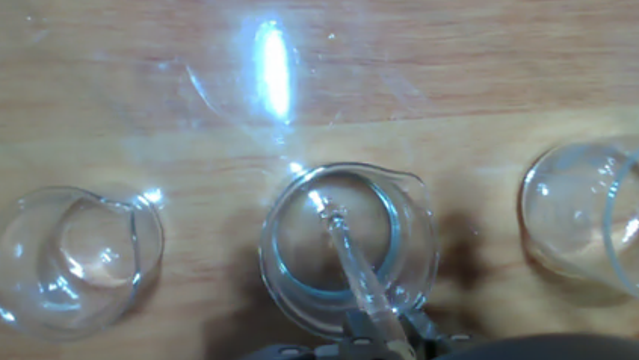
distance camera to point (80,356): 403 millimeters
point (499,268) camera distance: 421 millimeters
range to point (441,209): 417 millimeters
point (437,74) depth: 414 millimeters
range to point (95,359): 404 millimeters
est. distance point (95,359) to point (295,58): 216 millimeters
